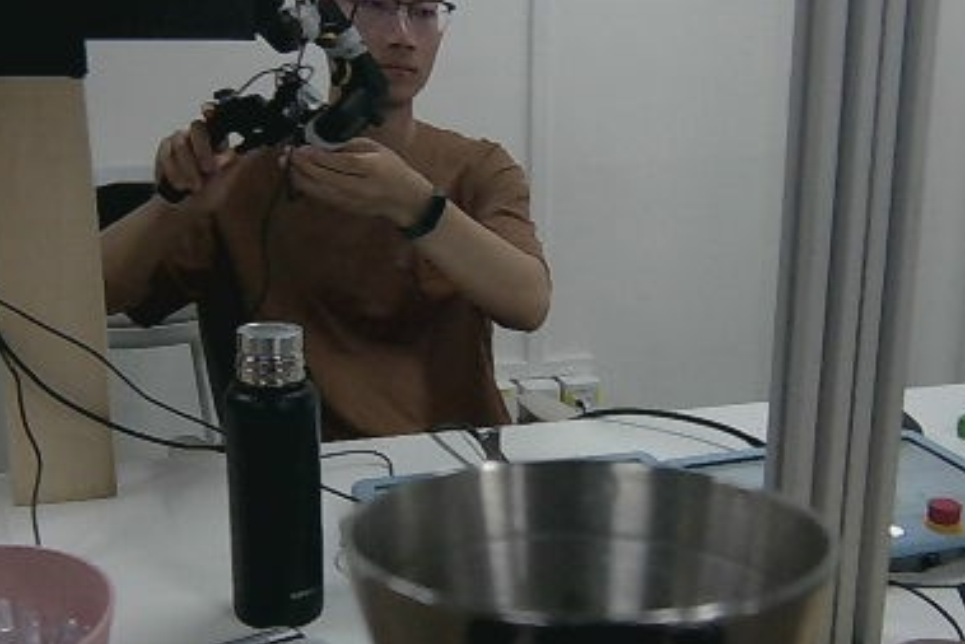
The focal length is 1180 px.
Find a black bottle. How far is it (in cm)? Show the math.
Pixel: (273, 403)
Endpoints: (270, 324), (276, 624)
Size in the image = sqrt((276 - 270)**2 + (624 - 324)**2) = 300 px
True size ~ 22.5 cm
Depth = focal length * true size / size in the image = 1180 * 22.5 / 300 = 88.5 cm
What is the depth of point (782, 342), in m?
0.659
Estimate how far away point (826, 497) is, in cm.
67.5
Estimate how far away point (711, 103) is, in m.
2.568
